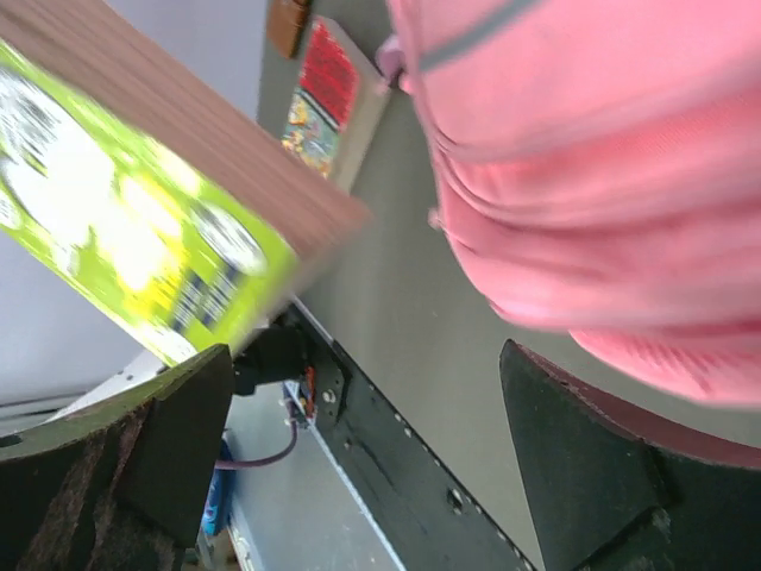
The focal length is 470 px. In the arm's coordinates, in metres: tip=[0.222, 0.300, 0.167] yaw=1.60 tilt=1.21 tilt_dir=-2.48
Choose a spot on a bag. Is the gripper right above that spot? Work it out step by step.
Bag: pixel (595, 179)
Where the gripper would land: (624, 328)
Gap right in the image ≈ 0.026 m, ignoring height (the point only appears left of the landing spot because of the viewpoint)
Gap up in the image ≈ 0.061 m
Image right, in the arm's axes = (cos(yaw), sin(yaw)) = (cos(1.60), sin(1.60)) = (-0.029, 1.000)
Image up, in the arm's axes = (-sin(yaw), cos(yaw)) = (-1.000, -0.029)
Move = gap right · image right + gap up · image up = 0.026 · (-0.029, 1.000) + 0.061 · (-1.000, -0.029) = (-0.062, 0.024) m
New position = tip + move = (0.222, 0.300) + (-0.062, 0.024) = (0.160, 0.324) m
Distance to move = √((-0.062)² + 0.024²) = 0.066 m
Lined up (within 0.02 m)? 0.066 ≥ 0.02, so no
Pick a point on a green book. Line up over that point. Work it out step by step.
Green book: pixel (132, 214)
Where the gripper would land: (624, 328)
Gap right in the image ≈ -0.042 m
Gap up in the image ≈ 0.043 m
Image right, in the arm's axes = (cos(yaw), sin(yaw)) = (cos(1.60), sin(1.60)) = (-0.029, 1.000)
Image up, in the arm's axes = (-sin(yaw), cos(yaw)) = (-1.000, -0.029)
Move = gap right · image right + gap up · image up = -0.042 · (-0.029, 1.000) + 0.043 · (-1.000, -0.029) = (-0.042, -0.043) m
New position = tip + move = (0.222, 0.300) + (-0.042, -0.043) = (0.180, 0.257) m
Distance to move = √((-0.042)² + (-0.043)²) = 0.060 m
Lined up to begin with (within 0.02 m)? 0.060 ≥ 0.02, so no
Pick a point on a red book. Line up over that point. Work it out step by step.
Red book: pixel (327, 96)
Where the gripper would land: (624, 328)
Gap right in the image ≈ -0.256 m
Gap up in the image ≈ 0.191 m
Image right, in the arm's axes = (cos(yaw), sin(yaw)) = (cos(1.60), sin(1.60)) = (-0.029, 1.000)
Image up, in the arm's axes = (-sin(yaw), cos(yaw)) = (-1.000, -0.029)
Move = gap right · image right + gap up · image up = -0.256 · (-0.029, 1.000) + 0.191 · (-1.000, -0.029) = (-0.184, -0.262) m
New position = tip + move = (0.222, 0.300) + (-0.184, -0.262) = (0.038, 0.038) m
Distance to move = √((-0.184)² + (-0.262)²) = 0.320 m
Lined up to begin with (within 0.02 m)? 0.320 ≥ 0.02, so no
